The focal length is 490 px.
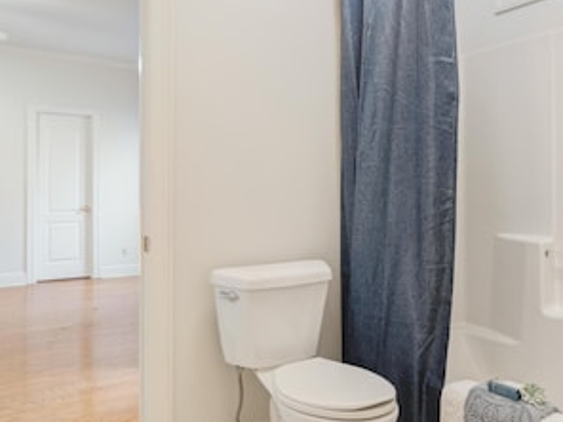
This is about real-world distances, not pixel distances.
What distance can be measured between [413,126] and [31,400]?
2.29 m

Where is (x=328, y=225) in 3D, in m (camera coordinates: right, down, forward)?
(0.21, 0.06, 2.12)

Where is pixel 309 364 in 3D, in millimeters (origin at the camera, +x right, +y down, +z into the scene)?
(108, 530, 1726)

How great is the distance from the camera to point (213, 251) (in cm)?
189

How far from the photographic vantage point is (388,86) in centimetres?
185

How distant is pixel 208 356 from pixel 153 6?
1274mm

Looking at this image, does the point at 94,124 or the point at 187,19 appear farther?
the point at 94,124

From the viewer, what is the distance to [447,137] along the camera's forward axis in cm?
170

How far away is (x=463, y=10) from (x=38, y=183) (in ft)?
16.4

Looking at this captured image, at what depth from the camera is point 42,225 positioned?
229 inches

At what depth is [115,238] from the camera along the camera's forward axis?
6.25 m

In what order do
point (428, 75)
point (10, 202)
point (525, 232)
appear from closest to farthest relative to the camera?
1. point (428, 75)
2. point (525, 232)
3. point (10, 202)

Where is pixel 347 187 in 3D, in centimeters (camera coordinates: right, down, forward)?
(29, -11, 208)

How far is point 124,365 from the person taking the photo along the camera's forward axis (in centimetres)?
310

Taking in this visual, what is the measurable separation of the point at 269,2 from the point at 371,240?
40.8 inches

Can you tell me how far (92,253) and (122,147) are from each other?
133 cm

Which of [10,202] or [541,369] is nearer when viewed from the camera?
[541,369]

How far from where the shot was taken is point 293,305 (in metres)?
1.80

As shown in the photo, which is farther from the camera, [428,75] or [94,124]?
[94,124]

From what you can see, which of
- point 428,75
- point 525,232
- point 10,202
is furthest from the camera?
point 10,202

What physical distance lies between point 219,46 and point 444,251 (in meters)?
1.13

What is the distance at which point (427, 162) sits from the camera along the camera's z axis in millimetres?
1710

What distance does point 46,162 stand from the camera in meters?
5.86
